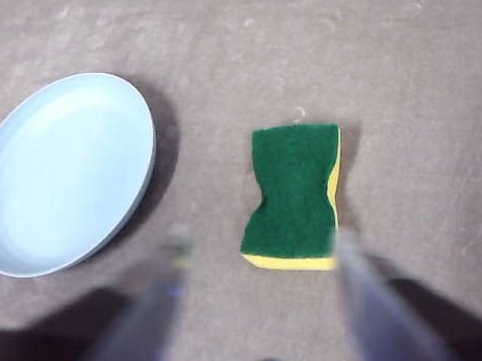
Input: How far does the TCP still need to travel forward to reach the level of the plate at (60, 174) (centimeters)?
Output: ~31.1 cm
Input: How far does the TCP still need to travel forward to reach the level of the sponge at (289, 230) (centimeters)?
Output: ~17.1 cm
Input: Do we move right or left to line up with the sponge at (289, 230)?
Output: right
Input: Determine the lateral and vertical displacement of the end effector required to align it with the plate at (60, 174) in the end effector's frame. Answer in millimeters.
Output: left 194 mm, down 112 mm
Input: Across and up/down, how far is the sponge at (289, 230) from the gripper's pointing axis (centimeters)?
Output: right 1.8 cm, down 9.2 cm
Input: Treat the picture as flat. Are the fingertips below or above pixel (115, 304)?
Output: above
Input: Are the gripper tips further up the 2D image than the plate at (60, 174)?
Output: no
